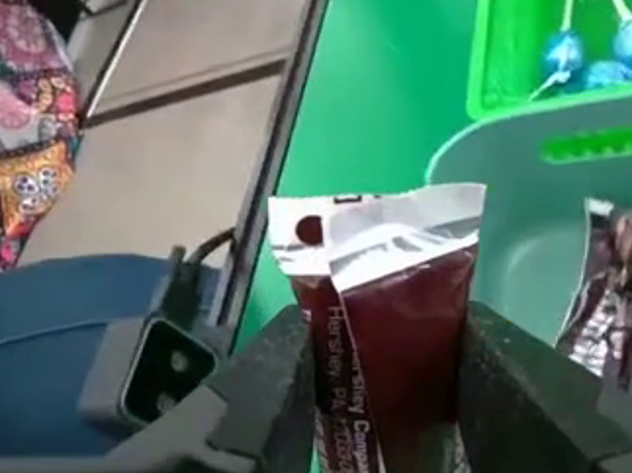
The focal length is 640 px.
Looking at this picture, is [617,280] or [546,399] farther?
[617,280]

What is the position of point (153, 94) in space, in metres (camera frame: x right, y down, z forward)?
(-0.551, -0.482, 2.158)

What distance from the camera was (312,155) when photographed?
0.351m

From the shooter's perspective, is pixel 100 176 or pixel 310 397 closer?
pixel 310 397

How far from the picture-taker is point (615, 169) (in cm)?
21.5

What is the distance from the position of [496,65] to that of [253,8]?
2070 mm

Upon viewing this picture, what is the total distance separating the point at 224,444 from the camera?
6.1cm

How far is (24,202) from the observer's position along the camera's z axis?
1998 millimetres

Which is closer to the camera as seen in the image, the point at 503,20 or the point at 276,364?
the point at 276,364

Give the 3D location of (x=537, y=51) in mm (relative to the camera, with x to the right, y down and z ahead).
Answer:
(101, -84, 287)

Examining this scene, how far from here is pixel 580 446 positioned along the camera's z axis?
0.063m

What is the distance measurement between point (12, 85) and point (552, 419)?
2345 millimetres

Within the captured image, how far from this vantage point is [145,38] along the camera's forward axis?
8.051 feet

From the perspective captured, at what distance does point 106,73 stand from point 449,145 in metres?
2.454

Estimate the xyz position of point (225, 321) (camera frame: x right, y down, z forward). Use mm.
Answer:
(-43, 41, 308)

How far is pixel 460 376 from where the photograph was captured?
98mm

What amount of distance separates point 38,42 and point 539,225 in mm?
2395

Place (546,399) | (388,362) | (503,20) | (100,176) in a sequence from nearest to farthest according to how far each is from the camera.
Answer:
1. (546,399)
2. (388,362)
3. (503,20)
4. (100,176)

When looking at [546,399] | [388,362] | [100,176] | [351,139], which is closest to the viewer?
[546,399]

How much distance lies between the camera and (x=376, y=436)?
0.346 ft

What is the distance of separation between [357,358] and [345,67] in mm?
308

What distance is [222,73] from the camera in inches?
79.68

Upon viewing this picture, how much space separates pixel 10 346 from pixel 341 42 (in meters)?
0.388
